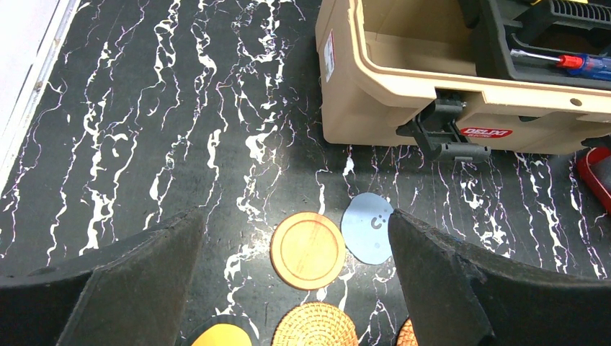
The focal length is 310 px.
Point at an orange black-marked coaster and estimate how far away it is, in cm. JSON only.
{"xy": [225, 329], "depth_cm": 32.4}
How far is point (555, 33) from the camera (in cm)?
36.7
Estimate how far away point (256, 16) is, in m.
0.467
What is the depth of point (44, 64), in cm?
37.6
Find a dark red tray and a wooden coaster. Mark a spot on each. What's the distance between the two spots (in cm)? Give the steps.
Dark red tray: pixel (596, 154), depth: about 48.5 cm
Wooden coaster: pixel (308, 246), depth: about 36.7 cm
Gap across the image: about 47.3 cm
Depth gap = 48.5 - 36.7 = 11.8 cm
Total distance = sqrt(gap across the image^2 + depth gap^2) = sqrt(47.3^2 + 11.8^2) = 48.7 cm
